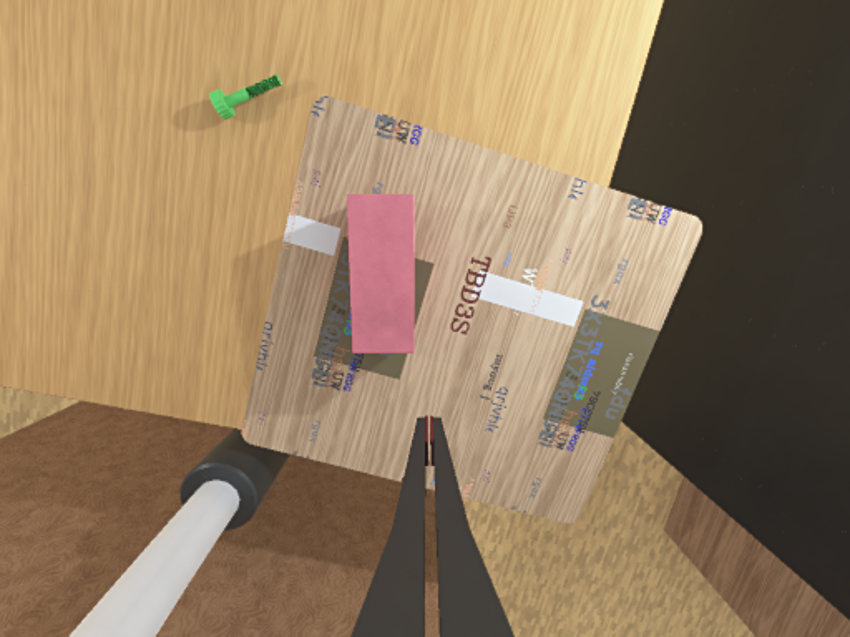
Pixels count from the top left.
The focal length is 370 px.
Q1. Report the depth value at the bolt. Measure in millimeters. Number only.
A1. 349

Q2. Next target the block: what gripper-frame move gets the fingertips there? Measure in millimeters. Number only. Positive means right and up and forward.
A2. [-41, 43, 203]

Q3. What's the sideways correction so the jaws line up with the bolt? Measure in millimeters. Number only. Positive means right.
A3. -176

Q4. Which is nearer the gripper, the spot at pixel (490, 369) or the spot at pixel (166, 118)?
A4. spot at pixel (490, 369)

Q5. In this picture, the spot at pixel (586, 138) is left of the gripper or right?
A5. right

